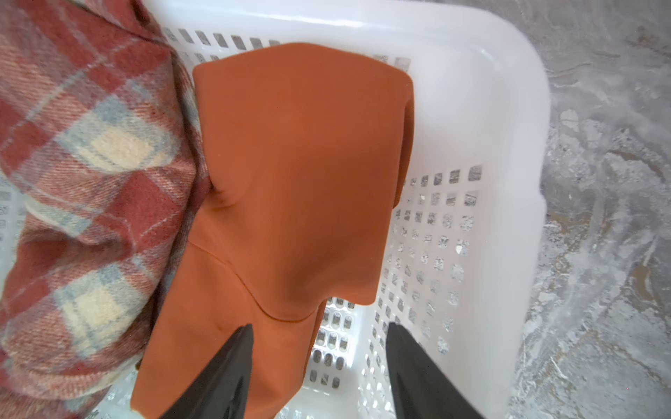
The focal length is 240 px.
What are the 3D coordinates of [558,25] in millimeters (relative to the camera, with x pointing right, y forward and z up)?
(183, 183, 133)

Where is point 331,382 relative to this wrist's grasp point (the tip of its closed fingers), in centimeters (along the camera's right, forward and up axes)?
(0.5, 10.3, -8.8)

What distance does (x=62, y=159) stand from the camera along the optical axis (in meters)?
0.118

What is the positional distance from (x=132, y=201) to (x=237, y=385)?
4.98 inches

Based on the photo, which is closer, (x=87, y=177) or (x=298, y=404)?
(x=87, y=177)

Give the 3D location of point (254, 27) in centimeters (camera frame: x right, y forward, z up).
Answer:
(-3.4, 11.2, 8.0)

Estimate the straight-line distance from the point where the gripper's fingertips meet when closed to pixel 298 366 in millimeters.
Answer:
72

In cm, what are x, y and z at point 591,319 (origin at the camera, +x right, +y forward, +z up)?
(19.6, 17.2, -7.7)

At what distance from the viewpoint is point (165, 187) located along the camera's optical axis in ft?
0.470

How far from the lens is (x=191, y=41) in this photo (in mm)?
130

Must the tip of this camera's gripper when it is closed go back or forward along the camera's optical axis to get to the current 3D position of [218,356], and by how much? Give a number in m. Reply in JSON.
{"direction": "back", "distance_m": 0.027}

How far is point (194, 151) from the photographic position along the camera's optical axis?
0.153 m

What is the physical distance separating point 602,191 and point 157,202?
0.311m

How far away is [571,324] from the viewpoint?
0.570 ft

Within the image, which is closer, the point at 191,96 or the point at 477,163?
the point at 477,163

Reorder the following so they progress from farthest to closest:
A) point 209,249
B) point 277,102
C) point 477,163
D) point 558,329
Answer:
point 558,329 > point 209,249 > point 277,102 > point 477,163

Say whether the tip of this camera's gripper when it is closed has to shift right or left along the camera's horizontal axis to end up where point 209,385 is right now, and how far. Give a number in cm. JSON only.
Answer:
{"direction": "left", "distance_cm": 2.9}

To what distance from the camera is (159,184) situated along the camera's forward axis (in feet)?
0.466

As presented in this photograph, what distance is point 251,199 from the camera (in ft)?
0.458

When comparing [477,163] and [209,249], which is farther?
[209,249]

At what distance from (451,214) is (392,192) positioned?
3.2 centimetres

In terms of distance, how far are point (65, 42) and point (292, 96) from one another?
104 millimetres

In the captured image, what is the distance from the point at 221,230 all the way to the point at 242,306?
1.82 inches

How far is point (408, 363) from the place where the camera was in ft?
0.260

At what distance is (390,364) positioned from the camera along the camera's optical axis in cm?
9.5

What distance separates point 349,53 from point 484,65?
58mm

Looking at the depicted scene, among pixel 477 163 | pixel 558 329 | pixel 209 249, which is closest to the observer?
pixel 477 163
